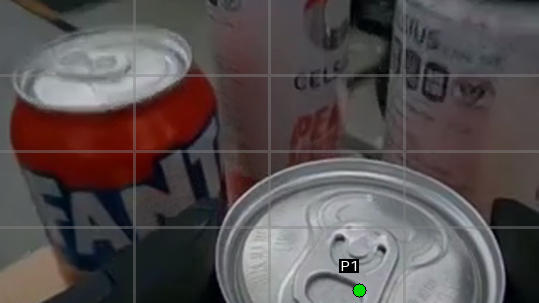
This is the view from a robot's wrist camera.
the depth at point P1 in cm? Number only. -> 9.2
